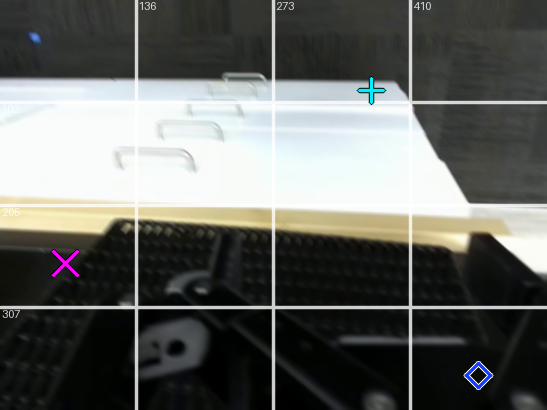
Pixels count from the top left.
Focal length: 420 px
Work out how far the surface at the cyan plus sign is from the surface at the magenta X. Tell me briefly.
Just about 78.5 cm.
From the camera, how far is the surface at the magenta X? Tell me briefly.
Somewhere near 46.2 cm.
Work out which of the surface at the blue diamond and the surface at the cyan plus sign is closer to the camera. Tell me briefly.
It looks like the surface at the blue diamond is nearer.
